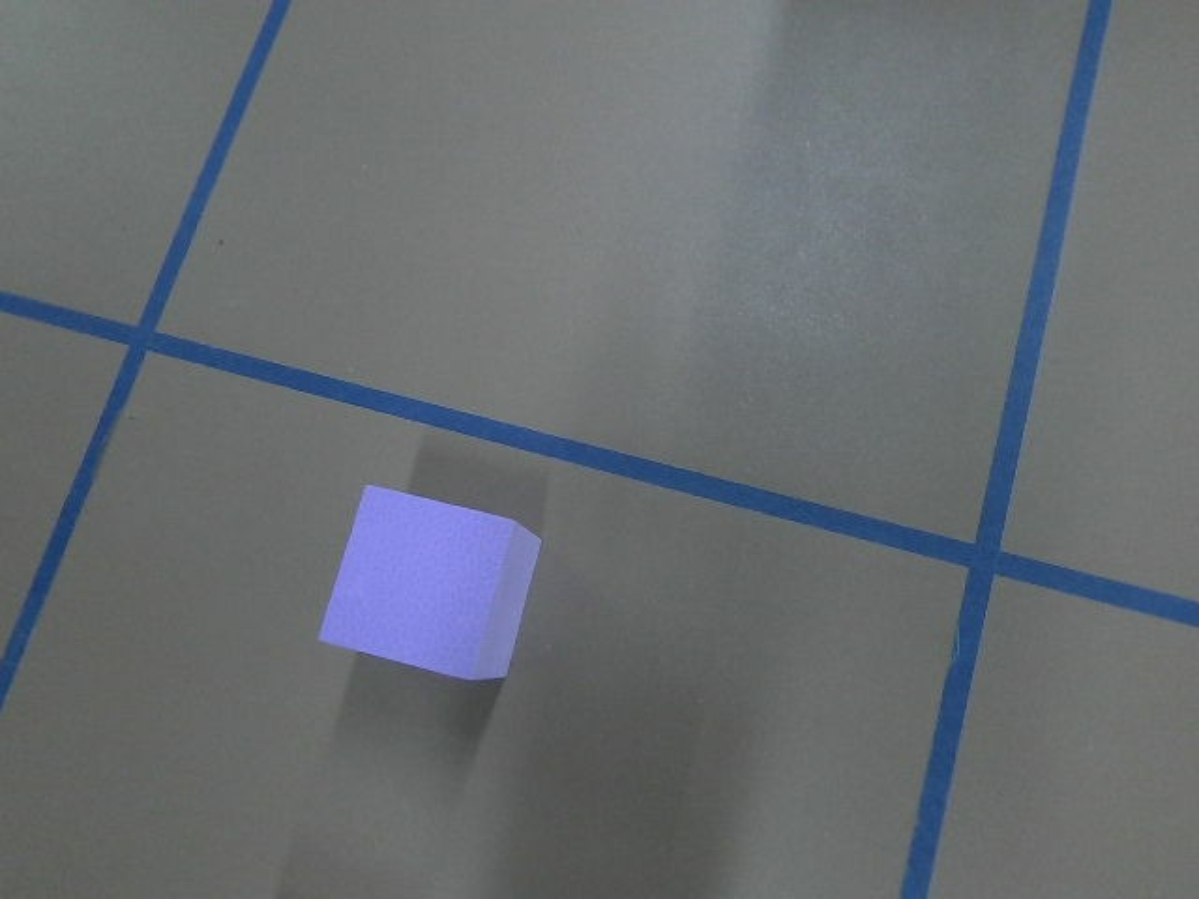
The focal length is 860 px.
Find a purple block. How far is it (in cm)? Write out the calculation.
Position in the image: (435, 575)
Edge pixels: (343, 561), (520, 608)
Apparent span = √((520 - 343)² + (608 - 561)²) = 183 px
True span ≈ 7.4 cm
Distance = focal length · true span / apparent span = 860 · 7.4 / 183 = 34.8 cm
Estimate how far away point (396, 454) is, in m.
0.398
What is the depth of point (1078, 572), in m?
0.356
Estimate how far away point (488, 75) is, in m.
0.437
